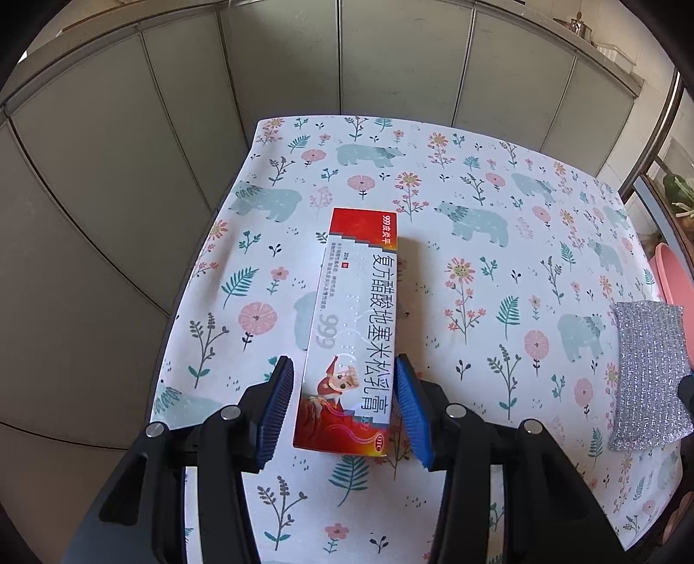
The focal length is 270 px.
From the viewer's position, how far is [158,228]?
52.8 cm

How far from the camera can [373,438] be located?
0.100 meters

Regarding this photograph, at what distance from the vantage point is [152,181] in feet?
1.519

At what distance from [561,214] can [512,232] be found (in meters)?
0.094

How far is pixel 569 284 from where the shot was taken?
0.163 m

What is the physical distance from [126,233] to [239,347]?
1.675ft

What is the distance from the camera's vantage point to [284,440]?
118 mm

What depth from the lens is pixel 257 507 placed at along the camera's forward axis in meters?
0.099

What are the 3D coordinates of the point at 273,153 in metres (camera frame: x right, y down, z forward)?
(-0.069, -0.136, 0.226)

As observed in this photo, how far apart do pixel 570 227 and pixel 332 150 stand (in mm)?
253

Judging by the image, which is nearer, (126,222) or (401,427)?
(401,427)

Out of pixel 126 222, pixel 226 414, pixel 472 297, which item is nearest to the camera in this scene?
pixel 226 414

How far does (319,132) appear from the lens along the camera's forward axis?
23.9 centimetres

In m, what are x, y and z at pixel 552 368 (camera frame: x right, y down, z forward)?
(0.136, 0.049, 0.132)

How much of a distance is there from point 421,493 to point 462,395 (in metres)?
0.057

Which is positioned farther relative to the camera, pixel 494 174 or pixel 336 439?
pixel 494 174

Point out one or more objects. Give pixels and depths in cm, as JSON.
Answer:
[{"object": "red-and-white ointment box", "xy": [357, 330], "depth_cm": 12.2}]

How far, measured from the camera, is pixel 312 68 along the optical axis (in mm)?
617
